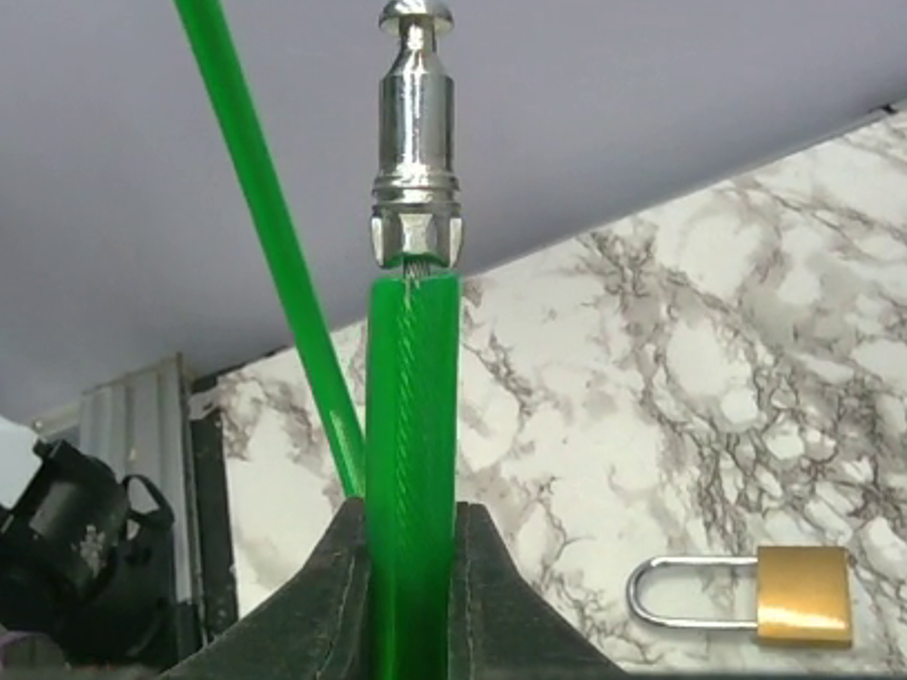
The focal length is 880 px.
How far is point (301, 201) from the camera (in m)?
0.728
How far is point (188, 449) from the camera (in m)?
0.704
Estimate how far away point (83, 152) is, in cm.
65.8
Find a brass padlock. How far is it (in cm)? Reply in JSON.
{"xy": [803, 580], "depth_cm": 45.6}
